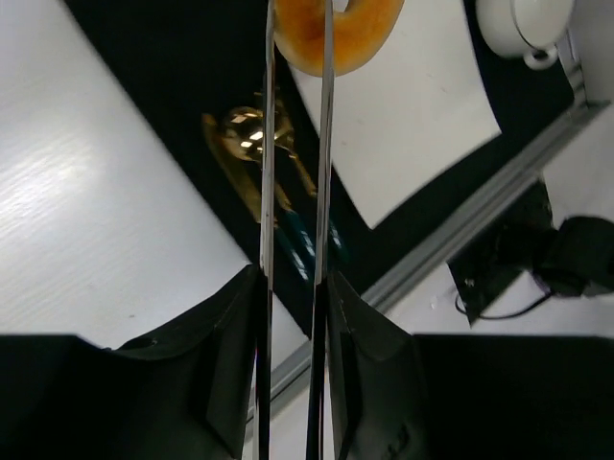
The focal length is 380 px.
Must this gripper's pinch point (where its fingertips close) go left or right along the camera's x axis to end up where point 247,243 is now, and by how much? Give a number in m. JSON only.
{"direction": "left", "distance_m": 0.049}

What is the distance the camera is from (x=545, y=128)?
0.502 meters

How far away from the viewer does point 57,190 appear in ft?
0.909

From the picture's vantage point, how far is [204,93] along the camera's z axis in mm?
303

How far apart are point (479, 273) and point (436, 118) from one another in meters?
0.226

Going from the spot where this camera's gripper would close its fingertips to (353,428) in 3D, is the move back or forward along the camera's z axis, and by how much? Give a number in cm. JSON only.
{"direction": "back", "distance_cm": 9.1}

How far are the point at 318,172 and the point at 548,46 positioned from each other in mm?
290

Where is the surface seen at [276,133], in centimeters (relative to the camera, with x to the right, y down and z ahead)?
(-2.7, -8.9, 33.5)

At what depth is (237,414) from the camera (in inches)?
3.70

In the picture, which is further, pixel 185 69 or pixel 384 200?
pixel 384 200

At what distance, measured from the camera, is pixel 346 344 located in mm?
76

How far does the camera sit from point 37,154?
0.268 metres

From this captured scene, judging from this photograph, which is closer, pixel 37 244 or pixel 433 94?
pixel 37 244

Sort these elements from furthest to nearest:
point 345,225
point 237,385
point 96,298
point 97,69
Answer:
point 345,225
point 96,298
point 97,69
point 237,385

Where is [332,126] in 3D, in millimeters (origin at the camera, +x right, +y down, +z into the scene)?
(22, -95, 333)

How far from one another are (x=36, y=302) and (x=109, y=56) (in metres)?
0.193

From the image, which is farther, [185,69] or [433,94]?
[433,94]

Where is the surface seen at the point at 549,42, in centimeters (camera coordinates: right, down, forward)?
(26.1, -20.6, 40.2)

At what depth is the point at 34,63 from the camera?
0.840ft

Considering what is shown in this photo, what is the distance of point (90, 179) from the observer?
285 millimetres

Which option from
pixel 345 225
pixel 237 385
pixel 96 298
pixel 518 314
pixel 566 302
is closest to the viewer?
pixel 237 385

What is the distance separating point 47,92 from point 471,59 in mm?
402

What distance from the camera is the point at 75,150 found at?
10.91 inches

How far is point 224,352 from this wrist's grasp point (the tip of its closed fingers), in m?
0.071

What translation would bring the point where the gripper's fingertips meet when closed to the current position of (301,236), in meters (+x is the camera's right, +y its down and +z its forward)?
(0.001, -0.014, 0.219)

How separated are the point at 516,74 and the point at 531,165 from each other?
129mm

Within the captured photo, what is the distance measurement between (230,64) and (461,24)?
0.833 ft
